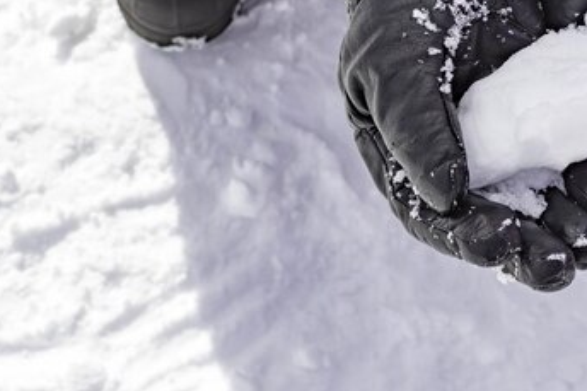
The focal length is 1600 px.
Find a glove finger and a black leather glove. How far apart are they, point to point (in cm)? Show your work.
Glove finger: pixel (434, 227), depth ~ 81.9 cm
Black leather glove: pixel (432, 36), depth ~ 83.6 cm
Gap in the image plane ~ 9.8 cm
Depth gap = 83.6 - 81.9 = 1.7 cm
Straight-line distance = sqrt(gap in the image plane**2 + depth gap**2) = sqrt(9.8**2 + 1.7**2) = 9.9 cm
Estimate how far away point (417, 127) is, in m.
0.815
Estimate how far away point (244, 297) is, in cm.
106.8
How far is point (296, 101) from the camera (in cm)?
114.7
